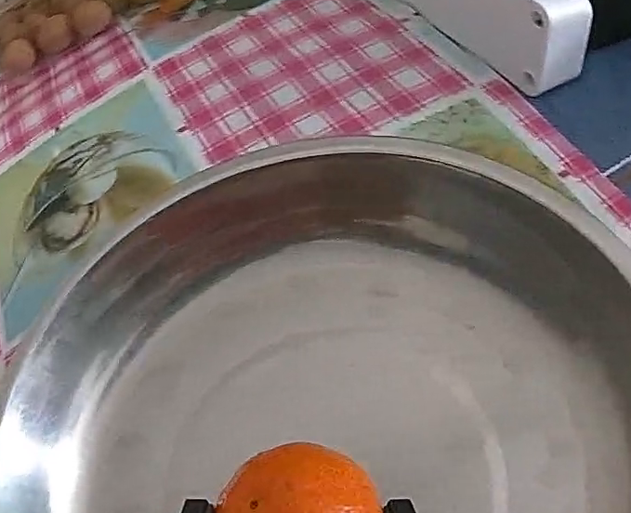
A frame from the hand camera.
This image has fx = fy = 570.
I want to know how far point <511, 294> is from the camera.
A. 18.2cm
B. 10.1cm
A. 18.2cm
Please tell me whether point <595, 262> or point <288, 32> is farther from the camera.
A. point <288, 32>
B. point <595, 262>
A. point <288, 32>
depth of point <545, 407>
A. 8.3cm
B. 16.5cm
B. 16.5cm
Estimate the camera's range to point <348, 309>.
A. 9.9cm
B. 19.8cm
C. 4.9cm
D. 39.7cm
B. 19.8cm
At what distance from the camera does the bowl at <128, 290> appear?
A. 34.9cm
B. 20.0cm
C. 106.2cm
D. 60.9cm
B. 20.0cm
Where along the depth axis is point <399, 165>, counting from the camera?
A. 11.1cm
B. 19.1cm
B. 19.1cm
